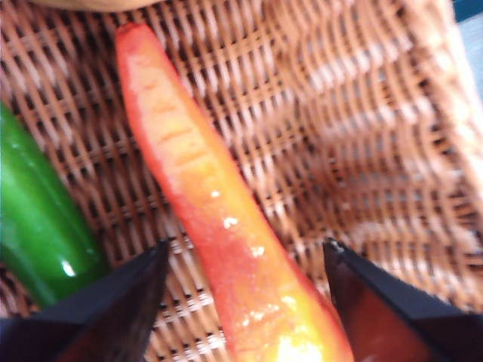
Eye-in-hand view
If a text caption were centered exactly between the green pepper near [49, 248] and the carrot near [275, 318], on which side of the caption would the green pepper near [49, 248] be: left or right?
left

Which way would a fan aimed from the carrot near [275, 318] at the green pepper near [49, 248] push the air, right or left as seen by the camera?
left

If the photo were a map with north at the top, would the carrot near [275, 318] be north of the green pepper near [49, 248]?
no

